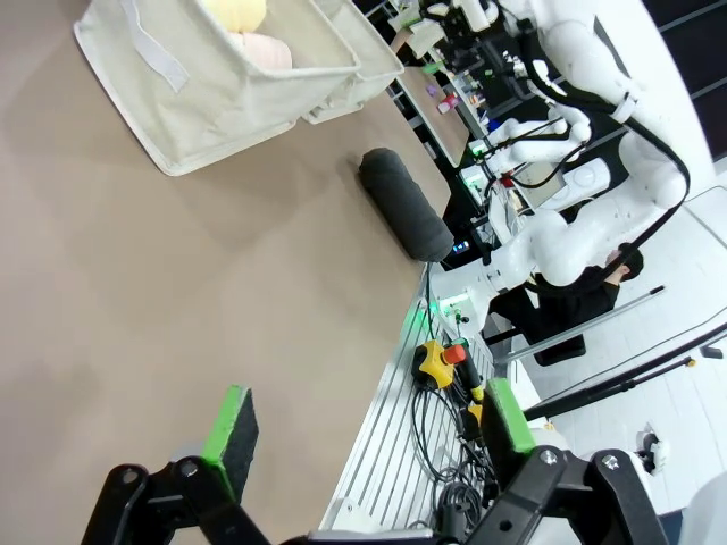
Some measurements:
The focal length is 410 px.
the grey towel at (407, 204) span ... 21.8 cm
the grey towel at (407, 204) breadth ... 7.9 cm
